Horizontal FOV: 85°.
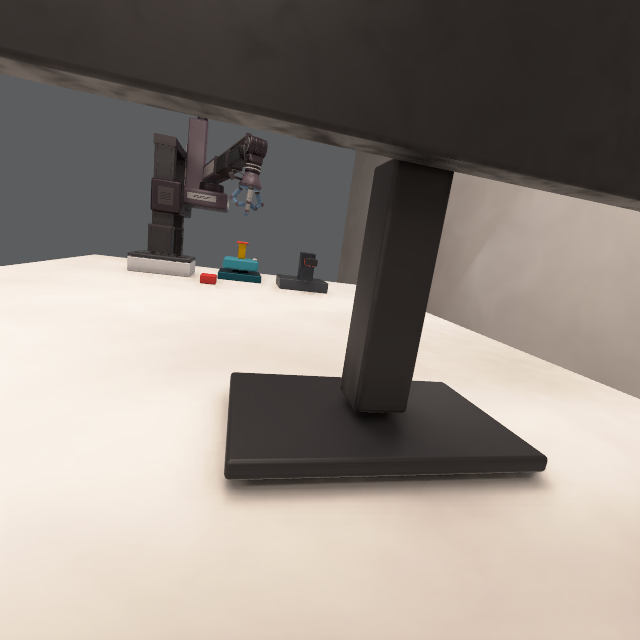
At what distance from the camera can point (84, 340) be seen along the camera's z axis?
18.45 inches

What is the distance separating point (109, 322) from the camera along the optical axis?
565mm

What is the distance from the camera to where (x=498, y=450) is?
0.939 feet

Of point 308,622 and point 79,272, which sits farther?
point 79,272

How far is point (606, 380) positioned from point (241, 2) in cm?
155.4

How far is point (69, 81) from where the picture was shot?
19.4 centimetres

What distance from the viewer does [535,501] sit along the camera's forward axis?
26.4 cm

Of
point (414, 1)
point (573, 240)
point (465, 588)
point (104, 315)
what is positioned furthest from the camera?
point (573, 240)

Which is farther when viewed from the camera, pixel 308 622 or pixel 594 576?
pixel 594 576

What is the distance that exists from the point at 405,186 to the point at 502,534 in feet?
0.817

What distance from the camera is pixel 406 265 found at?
279 mm

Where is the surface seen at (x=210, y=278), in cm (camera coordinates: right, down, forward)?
(-35.2, -13.3, 111.9)

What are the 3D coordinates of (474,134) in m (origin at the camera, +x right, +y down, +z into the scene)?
(0.103, -0.124, 0.233)

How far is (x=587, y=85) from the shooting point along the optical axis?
0.243m

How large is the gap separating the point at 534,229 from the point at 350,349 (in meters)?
1.667

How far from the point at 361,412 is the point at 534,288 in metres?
1.587

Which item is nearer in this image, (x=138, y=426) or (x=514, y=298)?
(x=138, y=426)

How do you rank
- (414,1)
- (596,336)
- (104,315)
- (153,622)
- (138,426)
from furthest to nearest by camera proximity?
(596,336), (104,315), (138,426), (414,1), (153,622)

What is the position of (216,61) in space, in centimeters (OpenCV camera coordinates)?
(-5.7, -14.2, 19.2)

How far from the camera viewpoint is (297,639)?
0.490ft

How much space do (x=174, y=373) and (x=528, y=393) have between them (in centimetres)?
48.4

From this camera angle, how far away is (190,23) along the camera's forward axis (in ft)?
0.608

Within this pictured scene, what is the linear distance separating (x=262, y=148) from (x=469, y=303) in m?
1.397
